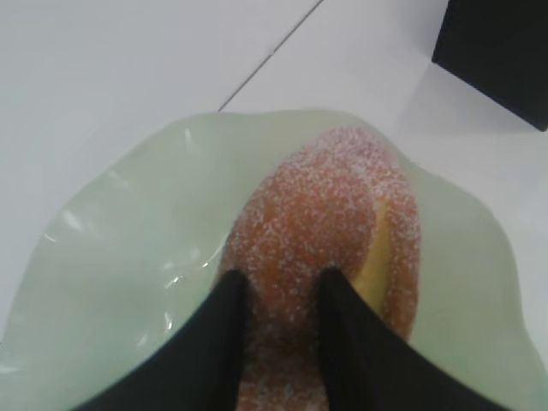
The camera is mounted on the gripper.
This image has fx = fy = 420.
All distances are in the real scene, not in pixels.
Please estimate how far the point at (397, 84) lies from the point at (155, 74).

roughly 6.1 inches

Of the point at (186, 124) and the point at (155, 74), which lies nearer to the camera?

the point at (186, 124)

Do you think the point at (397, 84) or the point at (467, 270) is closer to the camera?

the point at (467, 270)

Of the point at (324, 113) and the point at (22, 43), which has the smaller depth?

the point at (324, 113)

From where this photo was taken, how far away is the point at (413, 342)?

roughly 8.2 inches

